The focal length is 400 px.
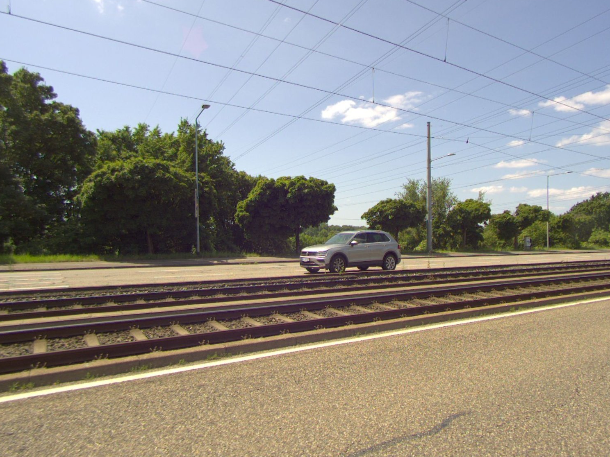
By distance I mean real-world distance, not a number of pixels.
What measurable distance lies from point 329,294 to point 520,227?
2002 inches

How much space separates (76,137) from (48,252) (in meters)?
7.42

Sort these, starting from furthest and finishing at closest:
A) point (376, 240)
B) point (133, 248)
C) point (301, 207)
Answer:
point (301, 207) > point (133, 248) > point (376, 240)

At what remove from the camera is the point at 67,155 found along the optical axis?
1164 inches

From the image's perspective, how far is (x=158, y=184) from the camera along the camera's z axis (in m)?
22.1

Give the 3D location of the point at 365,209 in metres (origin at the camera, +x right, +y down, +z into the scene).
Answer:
(5.15, -1.59, 35.19)

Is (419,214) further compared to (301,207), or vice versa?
(419,214)

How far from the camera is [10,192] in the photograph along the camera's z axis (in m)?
22.2

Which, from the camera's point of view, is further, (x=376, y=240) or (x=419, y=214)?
(x=419, y=214)

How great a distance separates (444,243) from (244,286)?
36897 millimetres

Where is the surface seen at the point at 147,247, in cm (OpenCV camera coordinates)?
(-997, 113, 2511)

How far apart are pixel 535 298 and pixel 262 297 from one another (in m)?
5.79

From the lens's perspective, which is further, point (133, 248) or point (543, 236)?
point (543, 236)

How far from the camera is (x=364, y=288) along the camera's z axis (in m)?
10.4

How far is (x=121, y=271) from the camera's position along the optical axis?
15.7 metres

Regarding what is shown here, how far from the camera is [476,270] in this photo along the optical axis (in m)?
16.8

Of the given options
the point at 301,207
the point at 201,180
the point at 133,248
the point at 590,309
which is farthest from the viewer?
the point at 301,207

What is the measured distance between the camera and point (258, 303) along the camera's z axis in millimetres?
8569

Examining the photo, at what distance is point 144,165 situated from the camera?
71.6ft

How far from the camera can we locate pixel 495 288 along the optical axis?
11904 millimetres

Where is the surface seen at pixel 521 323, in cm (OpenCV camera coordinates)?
(356, 151, 681)

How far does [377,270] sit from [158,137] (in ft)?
115

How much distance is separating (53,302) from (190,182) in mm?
17275
